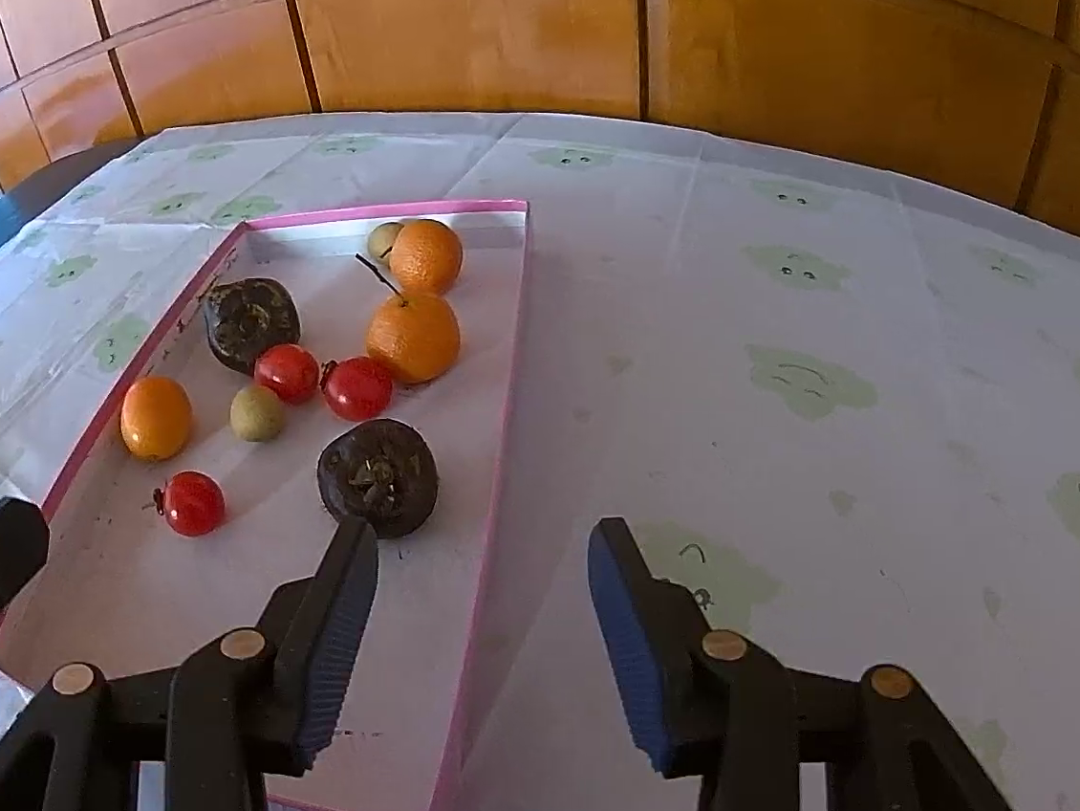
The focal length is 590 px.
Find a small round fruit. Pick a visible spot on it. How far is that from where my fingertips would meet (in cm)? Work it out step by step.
Where the fingertips would meet: at (488, 536), depth: about 12.9 cm
Small round fruit: at (358, 386), depth: about 23.7 cm
Forward = object depth - fingertip depth = 23.7 - 12.9 = 10.8 cm
Right of the fingertips: about -5.2 cm
Down from the fingertips: about -3.2 cm
Distance = sqrt(forward^2 + right^2 + down^2) = sqrt(10.8^2 + (-5.2)^2 + (-3.2)^2) = 12.4 cm
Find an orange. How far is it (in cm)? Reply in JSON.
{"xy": [157, 408], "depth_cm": 23.0}
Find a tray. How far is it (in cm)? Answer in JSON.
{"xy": [124, 594], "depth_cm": 19.3}
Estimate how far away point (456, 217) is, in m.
0.326
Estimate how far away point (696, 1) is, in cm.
39.4
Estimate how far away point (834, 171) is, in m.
0.389
